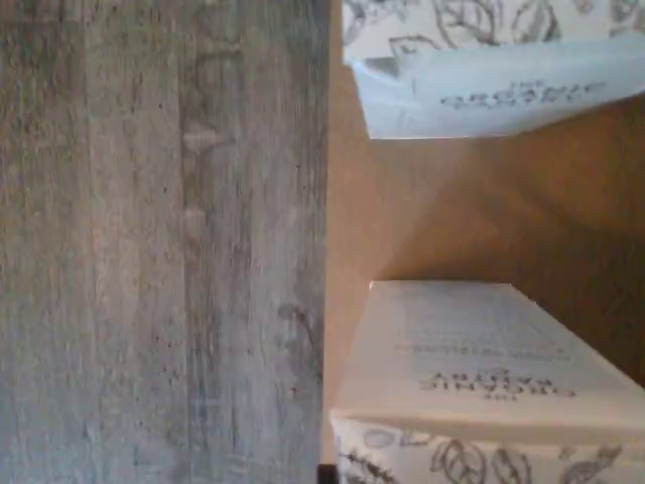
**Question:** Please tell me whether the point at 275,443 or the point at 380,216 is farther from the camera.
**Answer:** point at 275,443

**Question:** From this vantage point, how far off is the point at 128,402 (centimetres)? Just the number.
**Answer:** 38.0

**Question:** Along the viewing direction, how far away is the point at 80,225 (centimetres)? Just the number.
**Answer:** 36.9

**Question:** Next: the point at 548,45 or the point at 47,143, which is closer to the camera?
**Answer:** point at 548,45

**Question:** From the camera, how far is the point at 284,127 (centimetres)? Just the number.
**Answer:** 35.4

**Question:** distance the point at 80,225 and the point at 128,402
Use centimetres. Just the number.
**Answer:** 11.3

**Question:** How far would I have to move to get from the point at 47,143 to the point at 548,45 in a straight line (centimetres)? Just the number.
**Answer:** 33.9

